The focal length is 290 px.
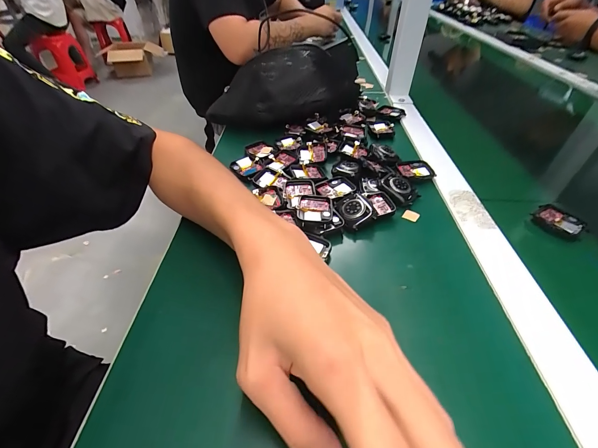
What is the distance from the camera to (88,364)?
368mm

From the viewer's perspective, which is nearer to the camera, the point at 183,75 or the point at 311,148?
the point at 311,148

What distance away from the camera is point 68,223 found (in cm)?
27.3

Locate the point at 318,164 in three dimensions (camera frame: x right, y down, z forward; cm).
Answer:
(2.6, -7.9, 38.0)

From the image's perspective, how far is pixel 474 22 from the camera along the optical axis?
114.4 cm

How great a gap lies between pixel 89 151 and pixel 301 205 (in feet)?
0.657

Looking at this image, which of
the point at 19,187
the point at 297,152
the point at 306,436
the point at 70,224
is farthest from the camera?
the point at 297,152

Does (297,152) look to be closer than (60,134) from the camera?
No

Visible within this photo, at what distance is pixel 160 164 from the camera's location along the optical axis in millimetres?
292

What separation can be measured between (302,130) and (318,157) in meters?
0.084

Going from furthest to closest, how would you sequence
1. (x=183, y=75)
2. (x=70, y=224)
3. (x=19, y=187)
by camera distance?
1. (x=183, y=75)
2. (x=70, y=224)
3. (x=19, y=187)

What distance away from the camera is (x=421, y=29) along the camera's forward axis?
0.478 m

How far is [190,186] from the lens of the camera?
0.268 m

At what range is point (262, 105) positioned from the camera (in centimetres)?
44.6

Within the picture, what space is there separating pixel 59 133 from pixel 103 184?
0.181ft

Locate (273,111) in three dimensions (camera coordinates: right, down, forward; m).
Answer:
(-0.037, -0.171, 0.438)

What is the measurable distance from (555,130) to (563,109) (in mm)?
90

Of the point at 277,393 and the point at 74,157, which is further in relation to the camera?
the point at 74,157

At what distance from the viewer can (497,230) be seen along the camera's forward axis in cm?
29.9

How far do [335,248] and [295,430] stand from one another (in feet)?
0.559

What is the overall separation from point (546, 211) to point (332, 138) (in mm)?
272

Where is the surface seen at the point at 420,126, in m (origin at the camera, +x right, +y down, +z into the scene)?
(0.240, -0.193, 0.565)

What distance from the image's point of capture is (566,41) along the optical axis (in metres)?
0.888
